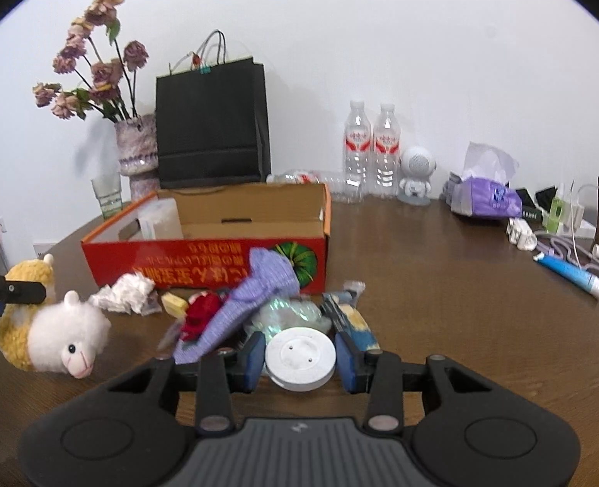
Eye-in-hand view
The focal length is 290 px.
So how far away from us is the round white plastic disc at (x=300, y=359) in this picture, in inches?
~4.8 in.
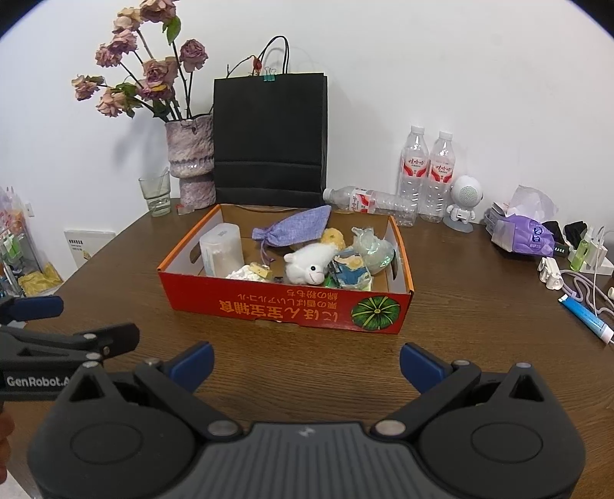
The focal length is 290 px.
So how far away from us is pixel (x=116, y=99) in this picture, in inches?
~16.9 in.
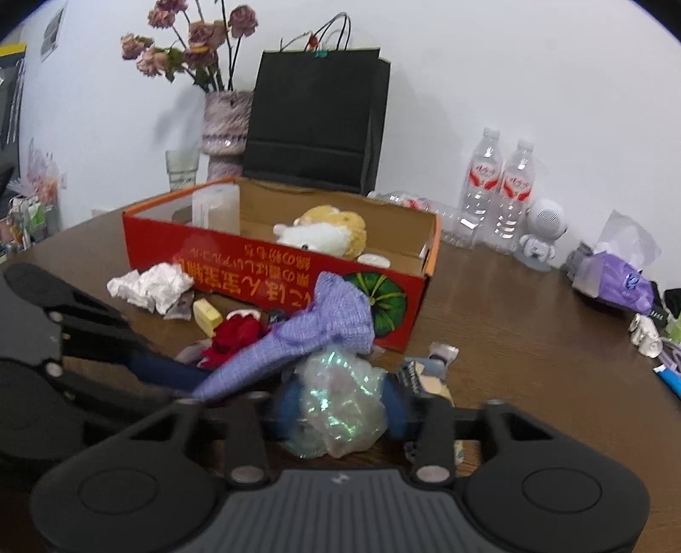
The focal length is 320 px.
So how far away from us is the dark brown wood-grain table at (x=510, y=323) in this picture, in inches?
~13.0 in.
